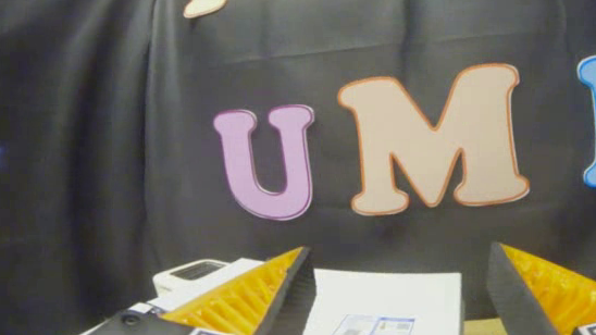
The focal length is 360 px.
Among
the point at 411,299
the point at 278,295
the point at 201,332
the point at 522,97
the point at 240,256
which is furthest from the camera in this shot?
the point at 240,256

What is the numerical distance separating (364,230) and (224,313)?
687 millimetres

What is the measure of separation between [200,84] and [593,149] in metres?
0.976

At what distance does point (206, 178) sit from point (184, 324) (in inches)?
33.57

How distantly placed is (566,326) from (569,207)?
2.287 feet

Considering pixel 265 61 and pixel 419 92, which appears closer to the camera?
pixel 419 92

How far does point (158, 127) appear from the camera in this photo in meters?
0.978

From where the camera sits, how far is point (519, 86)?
574 mm

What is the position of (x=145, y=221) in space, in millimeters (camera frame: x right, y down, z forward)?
(-498, 212, 1044)

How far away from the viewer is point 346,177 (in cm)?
76.0

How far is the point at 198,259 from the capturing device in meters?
0.968

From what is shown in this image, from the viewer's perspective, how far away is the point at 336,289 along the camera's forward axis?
564 millimetres

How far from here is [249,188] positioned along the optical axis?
2.828 ft

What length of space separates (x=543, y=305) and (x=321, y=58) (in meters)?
0.743

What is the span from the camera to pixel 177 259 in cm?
100.6

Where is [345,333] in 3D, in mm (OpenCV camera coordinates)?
(44, 247, 407)

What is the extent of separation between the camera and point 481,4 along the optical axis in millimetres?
578

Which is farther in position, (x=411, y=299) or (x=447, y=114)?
(x=447, y=114)

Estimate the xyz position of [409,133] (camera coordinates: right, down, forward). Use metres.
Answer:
(0.228, -0.078, 0.685)

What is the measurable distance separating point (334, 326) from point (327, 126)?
482 millimetres

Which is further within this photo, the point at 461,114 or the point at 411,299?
the point at 461,114

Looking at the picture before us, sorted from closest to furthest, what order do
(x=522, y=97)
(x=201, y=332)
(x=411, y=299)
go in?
(x=201, y=332)
(x=411, y=299)
(x=522, y=97)

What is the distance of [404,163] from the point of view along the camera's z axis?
0.701m
